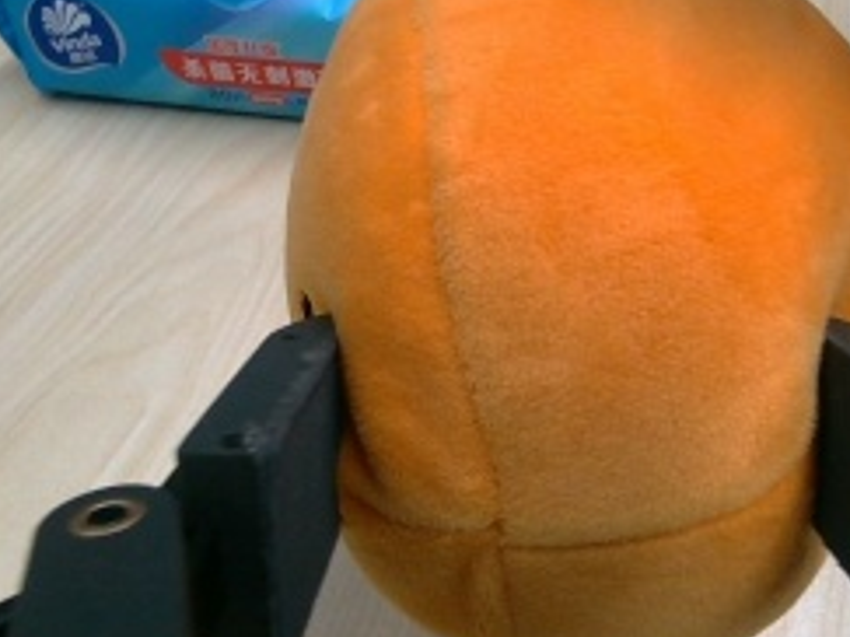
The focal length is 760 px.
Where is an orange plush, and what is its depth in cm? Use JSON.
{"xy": [613, 180], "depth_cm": 7.9}
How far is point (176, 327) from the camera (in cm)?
21.6
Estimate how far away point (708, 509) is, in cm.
7.9
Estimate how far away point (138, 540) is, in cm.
6.1
